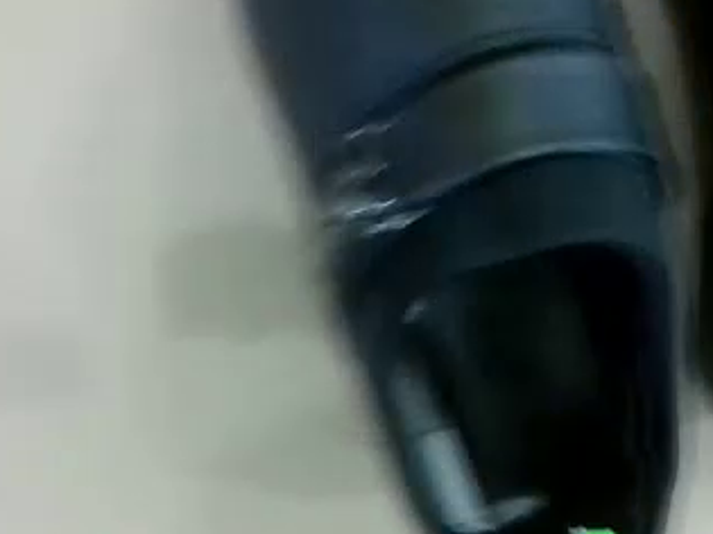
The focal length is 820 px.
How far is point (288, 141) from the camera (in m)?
0.230
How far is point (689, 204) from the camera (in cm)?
24.4
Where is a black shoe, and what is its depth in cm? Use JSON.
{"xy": [440, 28], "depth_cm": 15.4}
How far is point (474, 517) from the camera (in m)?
0.186
